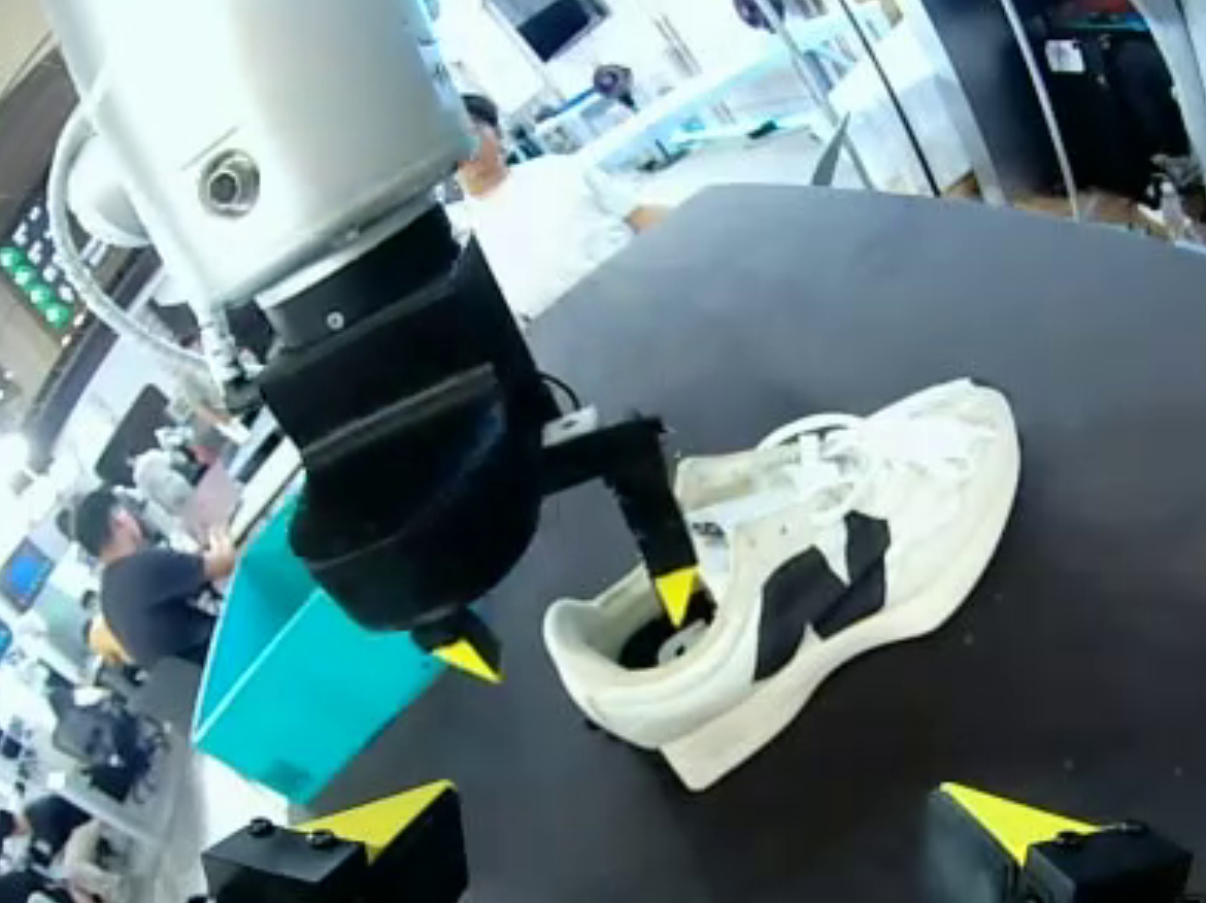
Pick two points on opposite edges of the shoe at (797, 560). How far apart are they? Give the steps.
Actual size ≈ 12.4 cm
Edges: (724, 455), (862, 653)
Size in pixels = √((862 − 724)² + (653 − 455)²) = 241 px
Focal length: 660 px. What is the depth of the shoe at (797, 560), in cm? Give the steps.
Depth = focal length × actual size ÷ size in pixels = 660 × 12.4 ÷ 241 = 34.0 cm
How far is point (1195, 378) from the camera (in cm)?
32.0
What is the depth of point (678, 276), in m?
0.83
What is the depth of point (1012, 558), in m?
0.33
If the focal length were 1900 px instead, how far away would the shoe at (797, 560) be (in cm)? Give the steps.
Depth = focal length × actual size ÷ size in pixels = 1900 × 12.4 ÷ 241 = 97.8 cm
